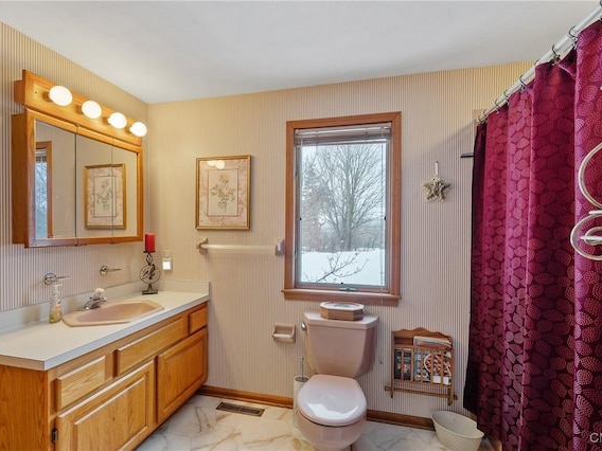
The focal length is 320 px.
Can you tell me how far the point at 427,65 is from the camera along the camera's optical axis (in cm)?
204

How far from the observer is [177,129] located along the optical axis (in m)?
2.55

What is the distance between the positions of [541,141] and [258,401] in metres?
2.37

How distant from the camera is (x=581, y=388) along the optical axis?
3.28 feet

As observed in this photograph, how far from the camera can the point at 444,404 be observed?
212 centimetres

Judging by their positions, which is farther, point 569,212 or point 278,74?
point 278,74

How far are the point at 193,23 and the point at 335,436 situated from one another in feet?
7.09

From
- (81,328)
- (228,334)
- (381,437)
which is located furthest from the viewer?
(228,334)

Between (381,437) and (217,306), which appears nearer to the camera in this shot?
(381,437)

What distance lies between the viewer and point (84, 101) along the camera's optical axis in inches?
76.1

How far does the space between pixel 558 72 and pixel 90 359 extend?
7.65ft

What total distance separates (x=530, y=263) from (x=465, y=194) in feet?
3.01

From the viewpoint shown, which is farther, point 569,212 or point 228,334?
point 228,334

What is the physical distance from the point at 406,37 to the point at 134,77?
69.8 inches

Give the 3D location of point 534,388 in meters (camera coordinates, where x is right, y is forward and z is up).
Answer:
(0.91, 1.26, -0.64)

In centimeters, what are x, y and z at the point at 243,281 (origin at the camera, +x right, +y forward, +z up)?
(-45, 243, -43)

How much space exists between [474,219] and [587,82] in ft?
3.61

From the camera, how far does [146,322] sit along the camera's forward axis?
181cm

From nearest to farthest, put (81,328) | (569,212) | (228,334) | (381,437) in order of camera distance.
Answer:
(569,212) < (81,328) < (381,437) < (228,334)

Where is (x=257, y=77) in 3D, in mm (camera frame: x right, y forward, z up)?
(-304, 2177, 1017)

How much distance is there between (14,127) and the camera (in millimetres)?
1631

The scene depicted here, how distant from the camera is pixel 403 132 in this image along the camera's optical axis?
2176 mm

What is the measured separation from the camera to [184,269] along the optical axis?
8.31 ft
